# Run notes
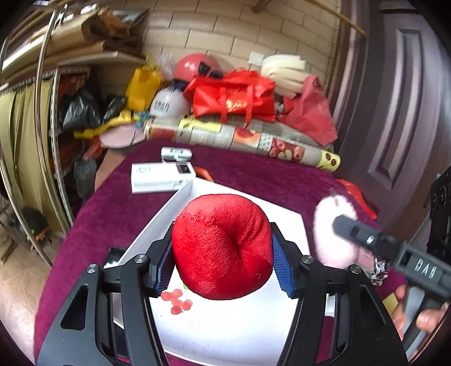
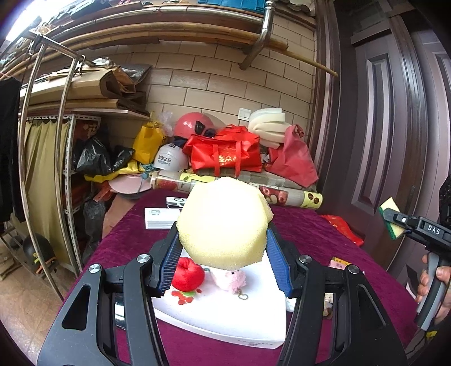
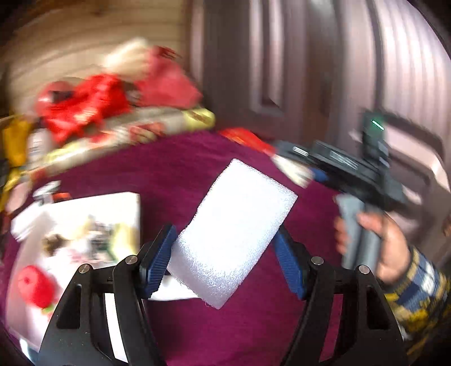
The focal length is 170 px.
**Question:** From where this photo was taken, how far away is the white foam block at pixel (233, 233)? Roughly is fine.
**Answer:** 10cm

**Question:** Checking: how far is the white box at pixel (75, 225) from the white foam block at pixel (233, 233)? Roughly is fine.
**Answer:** 36cm

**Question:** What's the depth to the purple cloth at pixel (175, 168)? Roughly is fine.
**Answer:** 48cm

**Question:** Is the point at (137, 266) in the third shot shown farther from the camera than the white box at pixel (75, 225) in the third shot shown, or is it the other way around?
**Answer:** The white box at pixel (75, 225) in the third shot shown

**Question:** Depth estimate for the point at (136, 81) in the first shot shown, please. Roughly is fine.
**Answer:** 63cm

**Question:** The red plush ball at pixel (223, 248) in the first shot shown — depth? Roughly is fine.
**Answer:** 8cm

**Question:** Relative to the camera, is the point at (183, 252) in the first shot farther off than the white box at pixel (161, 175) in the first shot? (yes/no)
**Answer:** No

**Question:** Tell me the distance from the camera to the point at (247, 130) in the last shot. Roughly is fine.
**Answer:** 96cm

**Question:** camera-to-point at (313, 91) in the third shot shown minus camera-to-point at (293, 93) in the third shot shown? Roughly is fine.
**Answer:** -18cm

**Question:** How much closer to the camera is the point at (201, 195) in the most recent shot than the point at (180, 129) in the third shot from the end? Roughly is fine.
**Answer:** 25cm

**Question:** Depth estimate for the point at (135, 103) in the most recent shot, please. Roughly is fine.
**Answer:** 78cm

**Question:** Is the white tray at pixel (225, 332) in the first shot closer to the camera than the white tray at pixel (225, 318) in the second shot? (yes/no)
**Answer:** Yes

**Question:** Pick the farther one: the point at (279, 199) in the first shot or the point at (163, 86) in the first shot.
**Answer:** The point at (163, 86) in the first shot

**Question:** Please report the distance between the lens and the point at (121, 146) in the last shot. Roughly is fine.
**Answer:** 59cm

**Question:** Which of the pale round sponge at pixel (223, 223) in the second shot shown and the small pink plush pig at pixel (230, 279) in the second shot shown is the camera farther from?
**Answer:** The small pink plush pig

